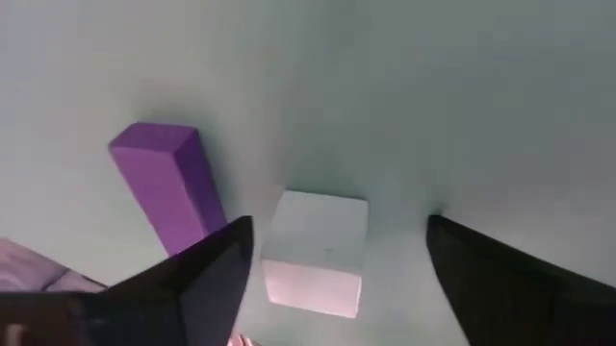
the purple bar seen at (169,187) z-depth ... 10 centimeters
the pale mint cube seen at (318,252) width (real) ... 3 centimeters
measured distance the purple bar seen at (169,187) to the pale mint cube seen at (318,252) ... 5 centimeters
